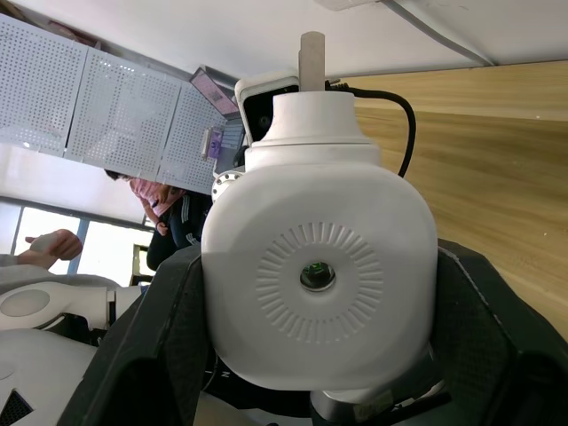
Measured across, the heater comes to 5 centimetres.
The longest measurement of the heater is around 10 centimetres.
